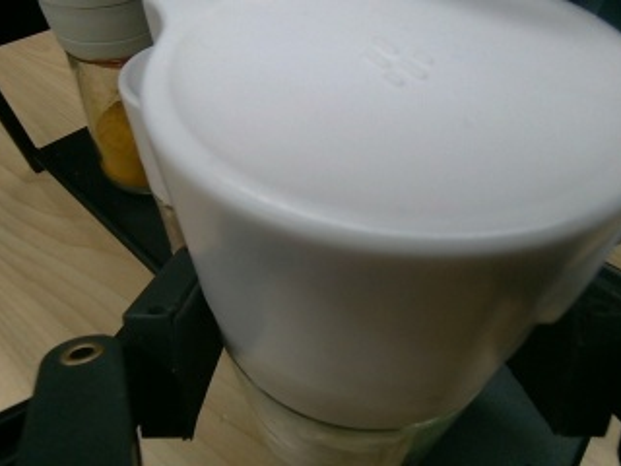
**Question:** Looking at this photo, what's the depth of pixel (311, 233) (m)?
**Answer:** 0.041 metres.

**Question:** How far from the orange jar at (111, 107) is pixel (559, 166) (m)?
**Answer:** 0.247 metres.

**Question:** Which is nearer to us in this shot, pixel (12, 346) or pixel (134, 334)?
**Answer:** Pixel (134, 334).

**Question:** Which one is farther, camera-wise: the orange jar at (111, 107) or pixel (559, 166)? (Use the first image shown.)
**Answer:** The orange jar at (111, 107).

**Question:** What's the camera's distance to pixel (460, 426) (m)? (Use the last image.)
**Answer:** 0.206 metres.

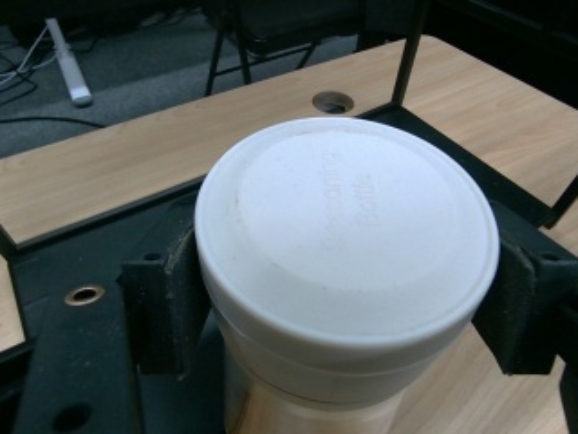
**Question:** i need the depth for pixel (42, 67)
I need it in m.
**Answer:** 1.727 metres.

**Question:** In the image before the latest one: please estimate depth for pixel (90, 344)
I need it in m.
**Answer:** 0.066 metres.

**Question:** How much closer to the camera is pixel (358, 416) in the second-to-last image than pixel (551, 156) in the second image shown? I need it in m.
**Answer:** 0.332 metres.

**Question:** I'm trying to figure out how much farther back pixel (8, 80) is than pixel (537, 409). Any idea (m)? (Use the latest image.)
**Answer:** 1.417 metres.

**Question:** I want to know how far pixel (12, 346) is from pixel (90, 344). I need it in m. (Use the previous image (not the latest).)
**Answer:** 0.222 metres.

